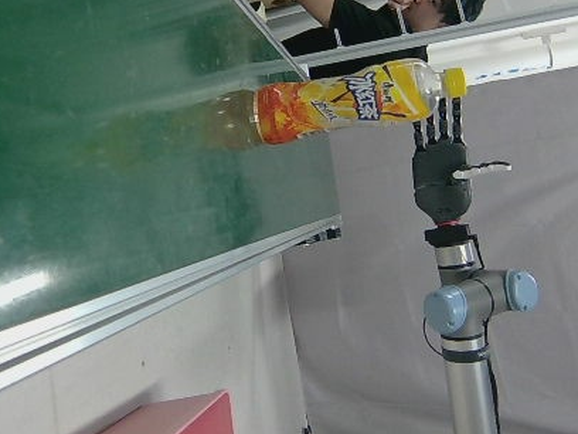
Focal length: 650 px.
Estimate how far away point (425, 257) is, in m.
1.591
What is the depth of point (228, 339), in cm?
112.1
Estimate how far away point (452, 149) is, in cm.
127.6
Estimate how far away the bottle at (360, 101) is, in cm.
72.6
